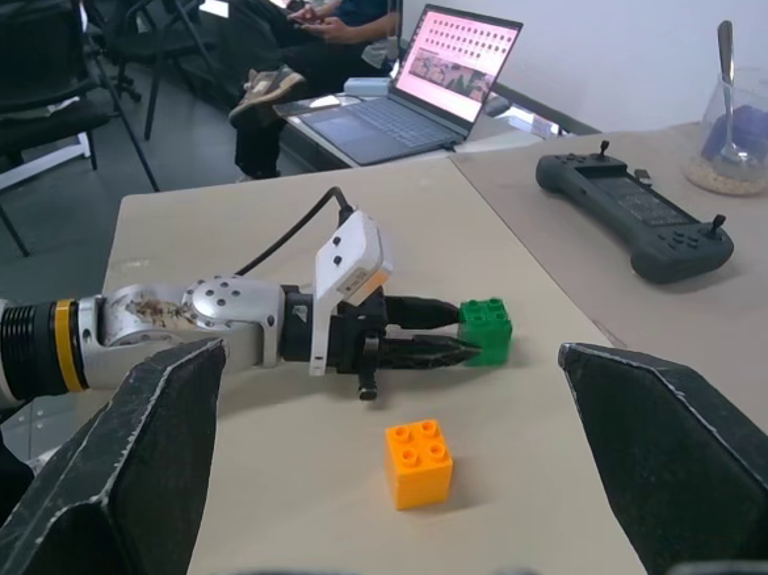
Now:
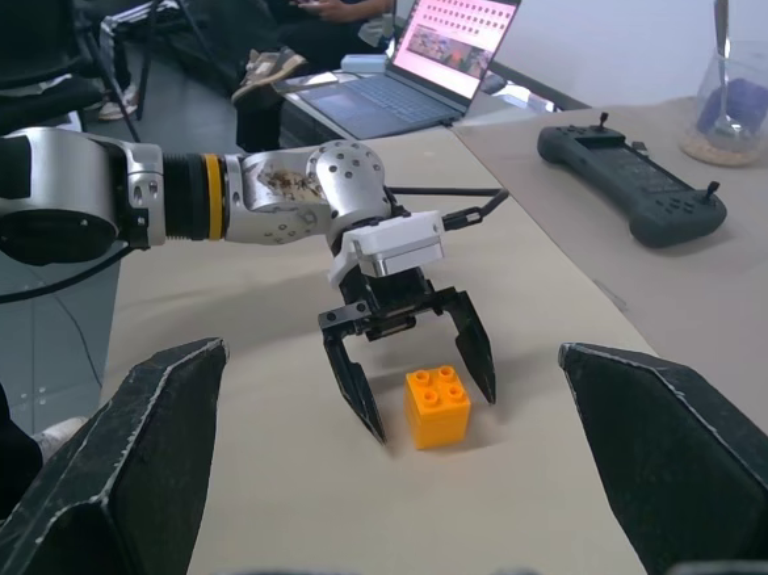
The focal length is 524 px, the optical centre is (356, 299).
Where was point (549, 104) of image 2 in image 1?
[554, 126]
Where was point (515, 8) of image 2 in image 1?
[516, 32]
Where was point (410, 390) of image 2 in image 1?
[388, 448]
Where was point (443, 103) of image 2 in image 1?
[445, 126]
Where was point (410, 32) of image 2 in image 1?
[412, 55]
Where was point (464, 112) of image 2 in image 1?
[465, 135]
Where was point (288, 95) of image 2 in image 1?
[289, 118]
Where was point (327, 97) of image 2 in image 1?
[329, 121]
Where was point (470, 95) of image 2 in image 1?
[472, 118]
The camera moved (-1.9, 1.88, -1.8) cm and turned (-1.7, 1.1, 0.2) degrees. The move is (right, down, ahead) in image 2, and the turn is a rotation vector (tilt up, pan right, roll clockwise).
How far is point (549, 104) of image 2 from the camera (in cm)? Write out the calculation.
Match in image 1: (554, 126)
Lens distortion: small
With the camera's turn undone = (554, 126) rotated by (1.7, -1.1, -0.2) degrees = (544, 109)
Parallax in x = 544 - 549 = -5 px, too small to triangulate
Depth by eye: about 107.7 cm
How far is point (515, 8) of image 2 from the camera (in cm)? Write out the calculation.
Match in image 1: (516, 32)
Lens distortion: small
With the camera's turn undone = (516, 32) rotated by (1.7, -1.1, -0.2) degrees = (507, 13)
Parallax in x = 507 - 515 = -8 px, too small to triangulate
Depth by eye: about 99.8 cm
